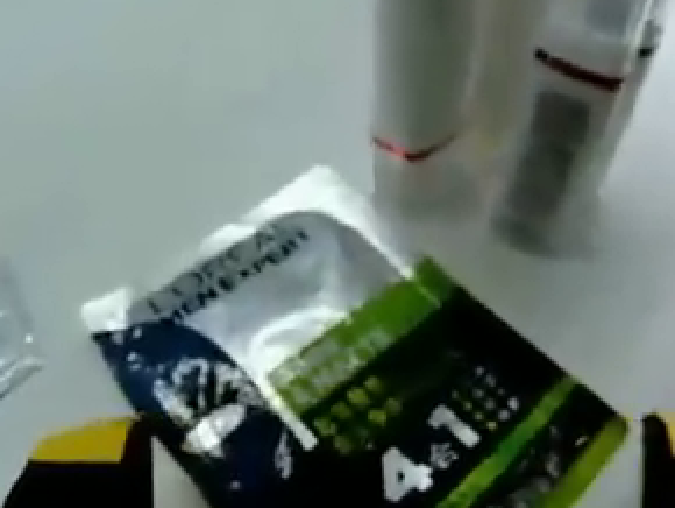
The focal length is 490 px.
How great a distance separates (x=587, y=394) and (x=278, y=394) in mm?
100

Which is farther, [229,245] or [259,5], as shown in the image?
[259,5]

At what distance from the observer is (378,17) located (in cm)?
13.7

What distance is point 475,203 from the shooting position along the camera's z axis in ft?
0.65

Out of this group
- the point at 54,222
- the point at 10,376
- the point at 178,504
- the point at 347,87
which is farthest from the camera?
the point at 347,87

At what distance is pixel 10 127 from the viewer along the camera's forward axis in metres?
0.25

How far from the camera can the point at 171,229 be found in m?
0.20

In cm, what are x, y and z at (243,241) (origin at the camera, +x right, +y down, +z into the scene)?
(-3.7, -0.5, 18.9)

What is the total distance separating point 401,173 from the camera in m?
0.18

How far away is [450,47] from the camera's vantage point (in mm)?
138

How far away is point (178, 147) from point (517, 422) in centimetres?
18.9

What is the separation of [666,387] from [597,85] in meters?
0.11

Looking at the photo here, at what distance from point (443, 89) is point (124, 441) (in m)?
0.14

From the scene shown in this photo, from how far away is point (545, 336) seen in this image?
16.2 cm

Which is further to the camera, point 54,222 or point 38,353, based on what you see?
point 54,222

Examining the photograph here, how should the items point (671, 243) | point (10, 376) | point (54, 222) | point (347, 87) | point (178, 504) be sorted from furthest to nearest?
1. point (347, 87)
2. point (54, 222)
3. point (671, 243)
4. point (10, 376)
5. point (178, 504)

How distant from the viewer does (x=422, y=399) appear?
0.486 feet

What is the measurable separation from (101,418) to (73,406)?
13 mm

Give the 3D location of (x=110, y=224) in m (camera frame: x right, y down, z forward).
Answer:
(-0.100, -0.011, 0.200)

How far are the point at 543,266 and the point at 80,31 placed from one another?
363 mm

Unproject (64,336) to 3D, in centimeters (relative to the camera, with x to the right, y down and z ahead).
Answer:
(-10.5, 3.3, 16.7)

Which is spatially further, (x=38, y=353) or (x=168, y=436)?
(x=38, y=353)

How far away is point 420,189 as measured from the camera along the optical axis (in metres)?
0.19
